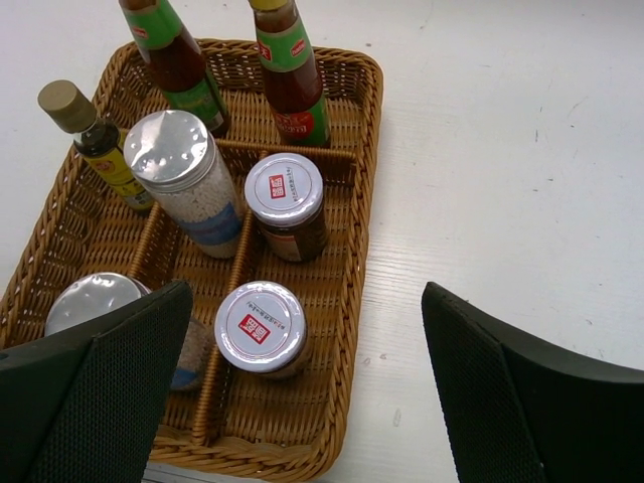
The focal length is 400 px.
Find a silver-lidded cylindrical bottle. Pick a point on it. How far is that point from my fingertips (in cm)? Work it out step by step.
Where the fingertips would meet: at (305, 291), depth ~ 14.9 cm
Silver-lidded cylindrical bottle: at (173, 156), depth ~ 25.4 cm
Ahead = object depth - fingertip depth = 25.4 - 14.9 = 10.5 cm
Right of the fingertips ~ -9.0 cm
Down from the fingertips ~ -7.5 cm
Distance = sqrt(ahead**2 + right**2 + down**2) = sqrt(10.5**2 + (-9.0)**2 + (-7.5)**2) = 15.7 cm
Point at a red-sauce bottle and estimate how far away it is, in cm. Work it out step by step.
Position in the image: (294, 93)
Edge pixels: (263, 77), (317, 68)
Span in pixels = sqrt((317 - 263)**2 + (77 - 68)**2) = 55 px
True span ~ 4.5 cm
Distance = focal length * true span / span in pixels = 400 * 4.5 / 55 = 32.7 cm
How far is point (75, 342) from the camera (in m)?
0.09
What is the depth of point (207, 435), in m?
0.29
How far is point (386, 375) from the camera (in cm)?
34.8
